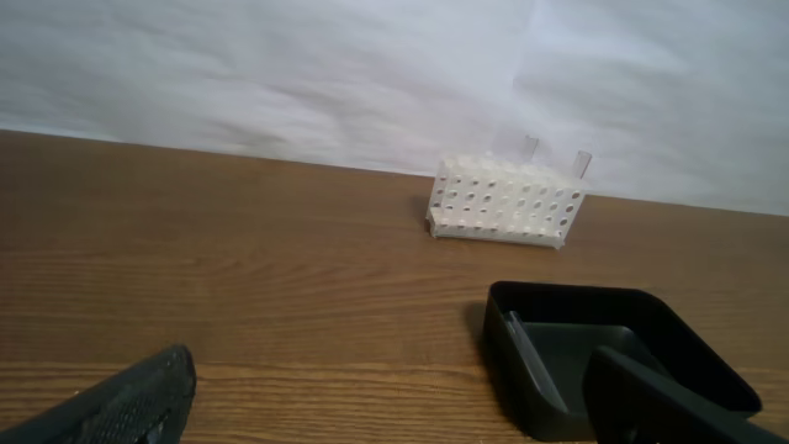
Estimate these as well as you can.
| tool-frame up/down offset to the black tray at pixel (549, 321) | 7.1 inches down. |
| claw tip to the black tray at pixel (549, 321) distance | 13.1 inches. |
